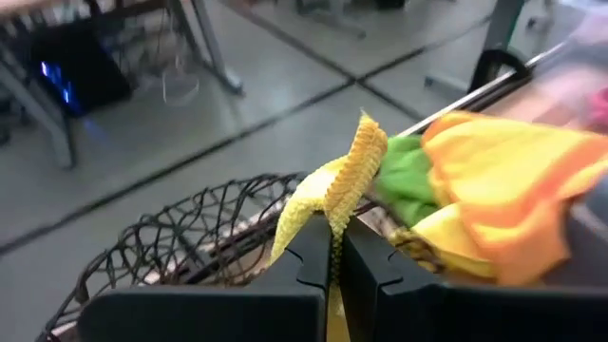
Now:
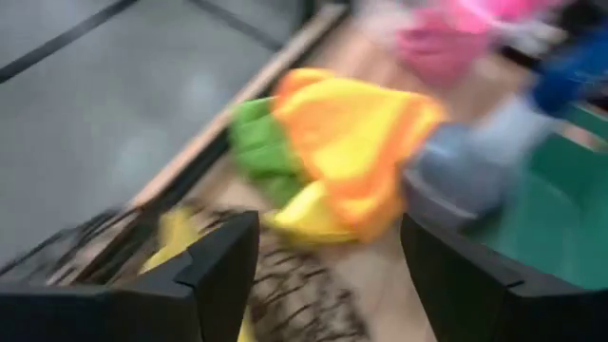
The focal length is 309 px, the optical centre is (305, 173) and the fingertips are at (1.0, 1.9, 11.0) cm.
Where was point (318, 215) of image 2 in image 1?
[450, 235]
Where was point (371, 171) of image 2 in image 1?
[523, 202]
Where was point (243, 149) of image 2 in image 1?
[386, 173]
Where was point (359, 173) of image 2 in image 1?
[506, 202]
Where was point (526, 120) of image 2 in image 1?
out of view
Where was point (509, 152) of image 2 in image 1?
out of view
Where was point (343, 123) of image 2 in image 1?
[494, 155]
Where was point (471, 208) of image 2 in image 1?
out of view
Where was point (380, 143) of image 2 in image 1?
[537, 175]
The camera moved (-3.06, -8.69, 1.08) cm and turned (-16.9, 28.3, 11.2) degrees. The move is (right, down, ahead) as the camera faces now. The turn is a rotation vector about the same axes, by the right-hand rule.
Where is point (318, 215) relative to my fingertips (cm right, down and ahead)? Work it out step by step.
Match in image 1: (450, 235)
Lens distortion: small
With the camera's turn undone = (450, 235) rotated by (16.9, -28.3, -11.2) degrees = (287, 128)
Shift in y = 128 - 215 = -87 px
Pixels from centre = 128 - 173 = -45 px
Depth = (focal length * move down - pixels from centre * move ahead) / shift = (309 * (-8.69) - (-45) * 1.08) / (-87) = (-2685.21 - (-48.6)) / (-87) = -2636.61 / (-87) = 30.3 cm
Right of the camera = (x - centre x) * depth / focal length = (318 - 305) * 30.3 / 309 = 1.3 cm
Down from the camera = (y - centre y) * depth / focal length = (215 - 173) * 30.3 / 309 = 4.1 cm
Offset = (right, down, depth) - fingertips = (1.3, 4.1, 30.3) - (1.0, 1.9, 11.0) = (0.3, 2.2, 19.3) cm
Between the fingers? no
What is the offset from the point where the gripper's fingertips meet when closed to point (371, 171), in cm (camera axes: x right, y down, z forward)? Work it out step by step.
Match in image 1: (523, 202)
Lens distortion: small
With the camera's turn undone = (523, 202) rotated by (16.9, -28.3, -11.2) degrees = (338, 89)
Shift in y = 89 - 171 = -82 px
Pixels from centre = 89 - 173 = -84 px
Depth = (focal length * move down - pixels from centre * move ahead) / shift = (309 * (-8.69) - (-84) * 1.08) / (-82) = (-2685.21 - (-90.72)) / (-82) = -2594.49 / (-82) = 31.6 cm
Right of the camera = (x - centre x) * depth / focal length = (371 - 305) * 31.6 / 309 = 6.7 cm
Down from the camera = (y - centre y) * depth / focal length = (171 - 173) * 31.6 / 309 = -0.2 cm
Offset = (right, down, depth) - fingertips = (6.7, -0.2, 31.6) - (1.0, 1.9, 11.0) = (5.7, -2.1, 20.6) cm
Between the fingers? no
